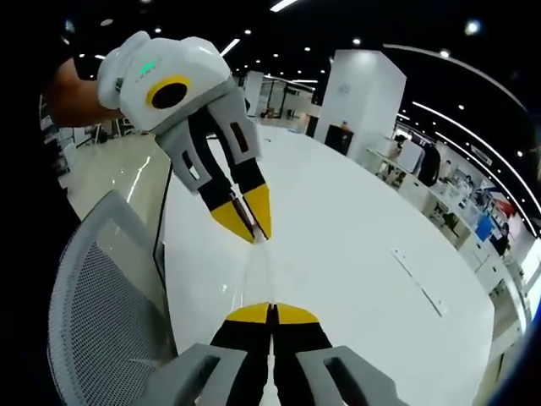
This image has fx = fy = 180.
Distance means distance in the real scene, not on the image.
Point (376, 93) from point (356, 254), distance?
approx. 2667 mm
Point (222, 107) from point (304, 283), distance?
approx. 319 mm
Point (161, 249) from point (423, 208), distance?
approx. 2534 mm
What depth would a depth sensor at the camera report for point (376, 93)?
approx. 1787 mm
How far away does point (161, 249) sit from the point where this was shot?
approx. 321 mm
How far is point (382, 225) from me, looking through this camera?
approx. 569 mm
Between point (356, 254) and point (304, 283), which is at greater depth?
point (356, 254)
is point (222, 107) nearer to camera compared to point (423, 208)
yes
